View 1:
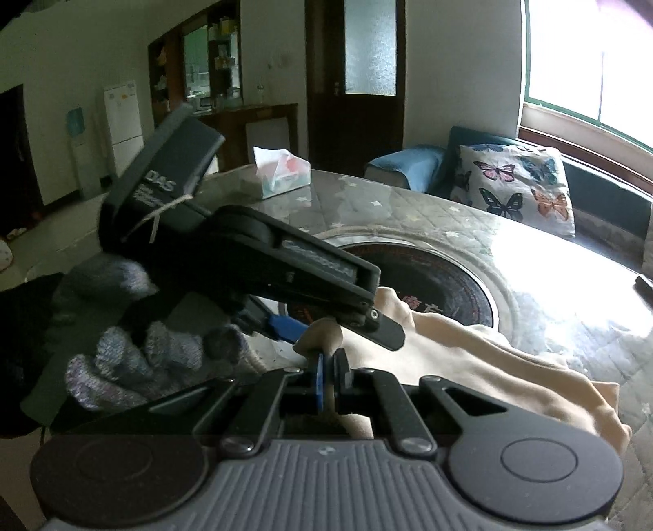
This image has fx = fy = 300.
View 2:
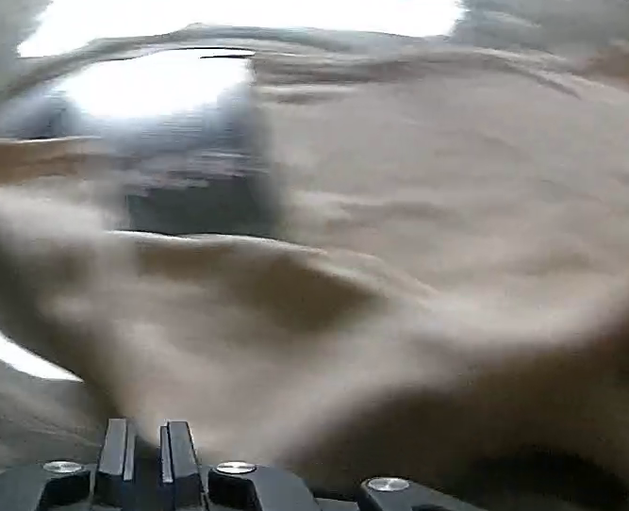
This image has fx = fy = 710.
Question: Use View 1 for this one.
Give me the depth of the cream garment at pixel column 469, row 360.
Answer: Estimated at 0.206 meters.

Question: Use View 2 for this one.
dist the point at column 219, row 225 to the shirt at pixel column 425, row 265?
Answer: They're about 0.091 meters apart.

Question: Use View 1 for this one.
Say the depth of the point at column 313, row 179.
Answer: It's roughly 0.668 meters from the lens.

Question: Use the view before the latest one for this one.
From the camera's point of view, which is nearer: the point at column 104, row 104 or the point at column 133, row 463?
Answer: The nearer one is the point at column 133, row 463.

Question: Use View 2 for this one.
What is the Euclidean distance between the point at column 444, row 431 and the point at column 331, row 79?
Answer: Straight line: 0.250 meters.

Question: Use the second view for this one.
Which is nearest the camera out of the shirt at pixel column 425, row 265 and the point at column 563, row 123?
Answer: It's the shirt at pixel column 425, row 265.

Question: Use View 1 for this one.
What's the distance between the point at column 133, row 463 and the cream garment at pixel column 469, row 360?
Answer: Estimated: 0.220 meters.

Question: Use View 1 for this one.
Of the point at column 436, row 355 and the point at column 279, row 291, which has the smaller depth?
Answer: The closer one is the point at column 279, row 291.

